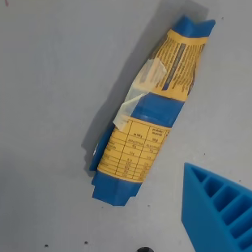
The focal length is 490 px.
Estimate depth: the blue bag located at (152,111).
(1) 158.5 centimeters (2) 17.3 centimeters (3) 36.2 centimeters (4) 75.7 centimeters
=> 3
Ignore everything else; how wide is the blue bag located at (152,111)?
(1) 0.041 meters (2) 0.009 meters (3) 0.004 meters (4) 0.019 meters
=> 1
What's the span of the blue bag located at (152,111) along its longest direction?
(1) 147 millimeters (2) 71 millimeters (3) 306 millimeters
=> 1
